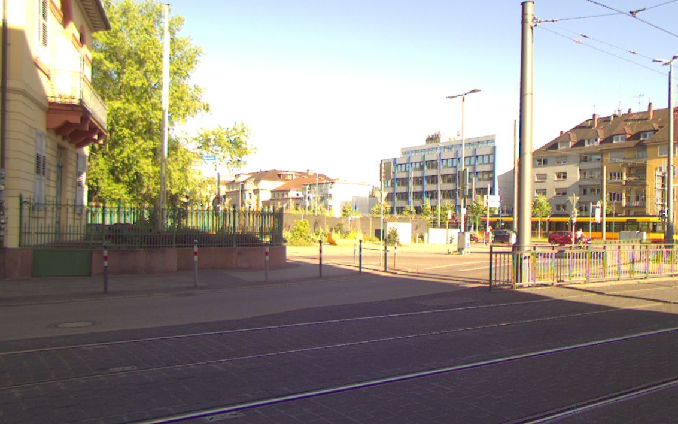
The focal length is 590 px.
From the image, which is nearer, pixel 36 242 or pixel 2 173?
pixel 2 173

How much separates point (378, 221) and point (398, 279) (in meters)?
42.6

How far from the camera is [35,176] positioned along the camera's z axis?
15.8m

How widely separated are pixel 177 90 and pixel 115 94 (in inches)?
410

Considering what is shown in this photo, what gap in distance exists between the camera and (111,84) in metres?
54.7

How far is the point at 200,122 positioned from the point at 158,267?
4416cm

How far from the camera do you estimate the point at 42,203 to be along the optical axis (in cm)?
1675

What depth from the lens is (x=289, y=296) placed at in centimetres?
1145

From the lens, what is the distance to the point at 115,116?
5244 centimetres

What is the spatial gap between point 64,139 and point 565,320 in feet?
55.6

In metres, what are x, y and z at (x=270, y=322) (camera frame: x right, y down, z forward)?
(-0.96, 1.49, 8.29)

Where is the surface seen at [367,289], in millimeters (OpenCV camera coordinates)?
(619, 1596, 12531)

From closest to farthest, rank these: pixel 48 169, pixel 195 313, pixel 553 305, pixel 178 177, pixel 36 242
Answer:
pixel 195 313, pixel 553 305, pixel 36 242, pixel 48 169, pixel 178 177

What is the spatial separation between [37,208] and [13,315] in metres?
8.22

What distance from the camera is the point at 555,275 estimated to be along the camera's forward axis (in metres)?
15.4

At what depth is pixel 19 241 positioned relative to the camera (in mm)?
14298

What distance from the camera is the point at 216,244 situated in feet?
56.7

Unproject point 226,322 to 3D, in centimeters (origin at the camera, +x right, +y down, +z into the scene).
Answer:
(-154, 145, 808)

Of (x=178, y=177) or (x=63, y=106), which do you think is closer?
(x=63, y=106)

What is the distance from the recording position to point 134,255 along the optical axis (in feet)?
51.0

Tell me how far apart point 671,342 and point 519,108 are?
7.86 meters

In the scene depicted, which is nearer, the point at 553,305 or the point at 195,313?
the point at 195,313

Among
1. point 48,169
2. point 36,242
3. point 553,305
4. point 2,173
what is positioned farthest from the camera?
point 48,169
